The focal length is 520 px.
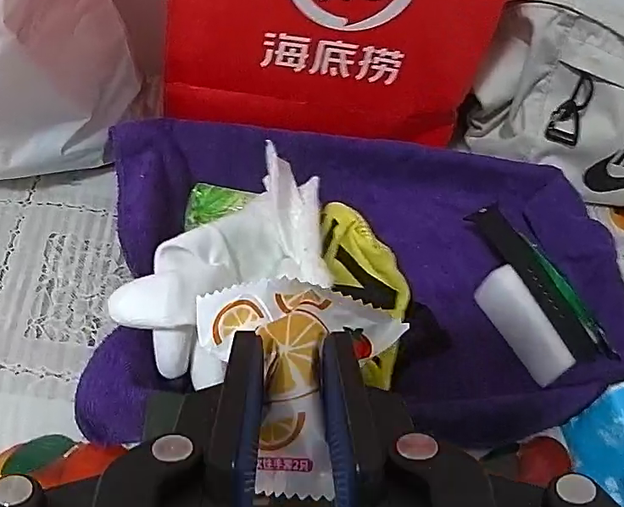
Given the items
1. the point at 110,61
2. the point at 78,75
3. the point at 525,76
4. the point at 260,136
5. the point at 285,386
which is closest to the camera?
the point at 285,386

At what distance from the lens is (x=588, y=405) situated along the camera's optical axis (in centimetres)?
26.9

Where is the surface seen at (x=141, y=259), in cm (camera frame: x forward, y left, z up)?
(26.0, 8.8, -0.4)

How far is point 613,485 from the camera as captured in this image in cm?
24.1

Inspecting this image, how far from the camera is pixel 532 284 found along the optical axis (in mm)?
320

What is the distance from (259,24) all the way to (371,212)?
0.154 metres

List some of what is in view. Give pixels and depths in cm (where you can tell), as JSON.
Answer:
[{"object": "orange-print sachet", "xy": [286, 373], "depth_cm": 12.7}, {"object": "purple towel", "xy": [469, 212]}]

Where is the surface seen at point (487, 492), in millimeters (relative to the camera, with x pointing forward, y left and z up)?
(67, -26, -35)

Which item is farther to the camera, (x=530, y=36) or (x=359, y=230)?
(x=530, y=36)

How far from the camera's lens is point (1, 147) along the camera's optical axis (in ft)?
0.894

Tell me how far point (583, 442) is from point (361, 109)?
0.896ft

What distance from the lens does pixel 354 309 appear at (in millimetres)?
152

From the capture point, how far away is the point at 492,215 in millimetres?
355

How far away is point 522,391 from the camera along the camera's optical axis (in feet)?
0.992

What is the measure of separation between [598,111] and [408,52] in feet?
0.615

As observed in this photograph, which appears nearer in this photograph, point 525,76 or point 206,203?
point 206,203

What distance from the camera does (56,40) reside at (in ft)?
0.806
